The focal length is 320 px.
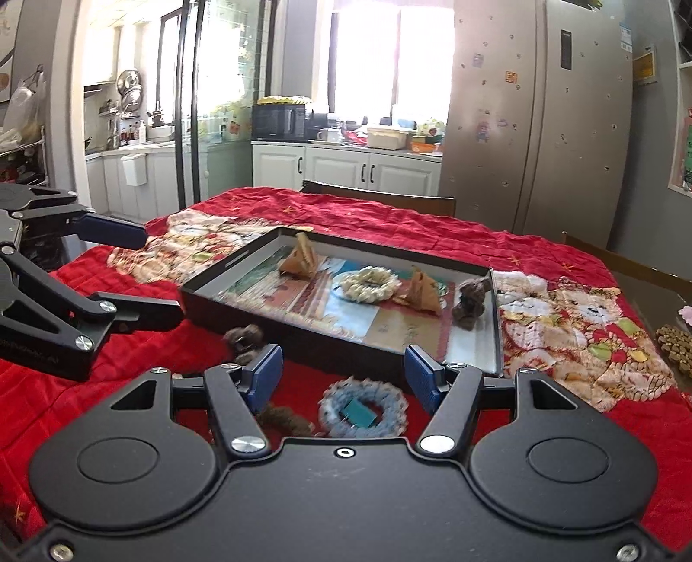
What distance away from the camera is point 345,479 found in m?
0.05

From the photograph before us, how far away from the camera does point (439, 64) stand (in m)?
1.86

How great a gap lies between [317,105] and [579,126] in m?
1.71

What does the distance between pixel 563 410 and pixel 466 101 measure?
1516 mm

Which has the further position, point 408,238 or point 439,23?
point 439,23

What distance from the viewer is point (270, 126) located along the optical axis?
2.11m

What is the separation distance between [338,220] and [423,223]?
0.594 ft

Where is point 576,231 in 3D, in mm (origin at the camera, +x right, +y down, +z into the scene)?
(1108, -195, 1237)

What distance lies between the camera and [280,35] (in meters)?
2.07

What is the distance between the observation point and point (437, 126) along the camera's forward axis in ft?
6.06

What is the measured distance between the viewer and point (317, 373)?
0.28 m

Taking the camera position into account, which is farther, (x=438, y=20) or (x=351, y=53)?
(x=351, y=53)

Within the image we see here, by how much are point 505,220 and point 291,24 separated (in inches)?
88.16

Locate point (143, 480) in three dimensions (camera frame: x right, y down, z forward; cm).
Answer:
(-3.4, 3.6, 3.8)

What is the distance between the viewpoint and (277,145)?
2.10 meters

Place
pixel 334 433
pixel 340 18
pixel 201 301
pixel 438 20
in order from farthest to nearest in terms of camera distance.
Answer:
pixel 340 18 → pixel 438 20 → pixel 201 301 → pixel 334 433

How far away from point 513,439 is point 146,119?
434.2cm

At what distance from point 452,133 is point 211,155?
1564 millimetres

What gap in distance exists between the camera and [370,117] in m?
2.23

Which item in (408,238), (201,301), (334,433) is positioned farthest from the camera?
(408,238)

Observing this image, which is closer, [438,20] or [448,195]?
[448,195]

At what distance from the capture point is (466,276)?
0.42 meters

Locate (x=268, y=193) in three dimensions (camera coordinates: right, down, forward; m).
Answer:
(-0.195, -0.204, 0.799)
